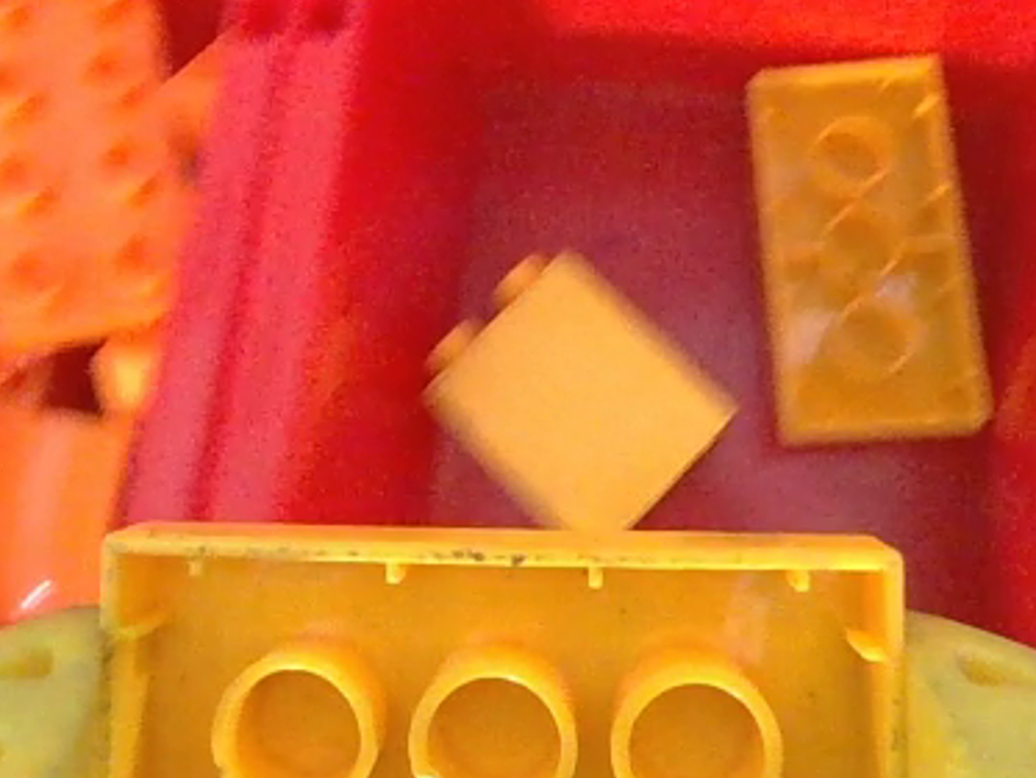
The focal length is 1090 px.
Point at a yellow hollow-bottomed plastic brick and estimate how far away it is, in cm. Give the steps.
Pixel: (873, 318)
Edge pixels: (851, 65), (886, 435)
Apparent size = √((886 − 851)² + (435 − 65)²) = 372 px
True size ≈ 6.4 cm
Distance from the camera = focal length × true size ÷ apparent size = 1090 × 6.4 ÷ 372 = 18.8 cm
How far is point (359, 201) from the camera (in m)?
0.15
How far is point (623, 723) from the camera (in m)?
0.08
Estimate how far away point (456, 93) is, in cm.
19.3
